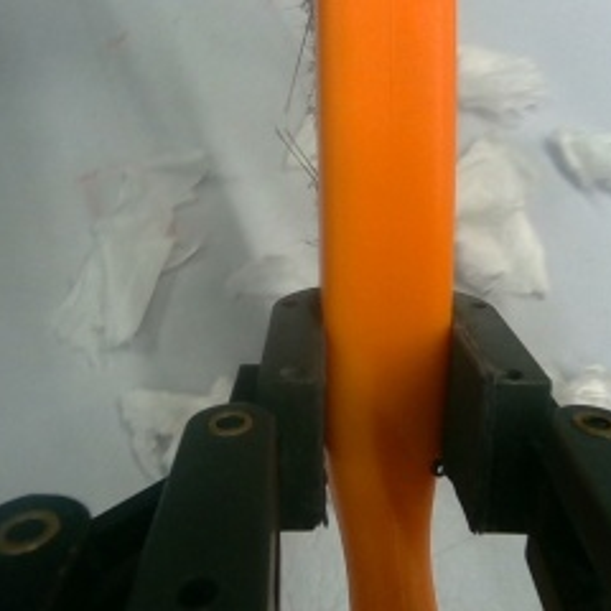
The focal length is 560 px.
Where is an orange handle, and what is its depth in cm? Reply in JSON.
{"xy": [385, 39], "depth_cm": 8.1}
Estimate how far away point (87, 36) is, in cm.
26.4
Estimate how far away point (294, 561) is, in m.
0.187
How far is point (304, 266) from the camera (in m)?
0.231
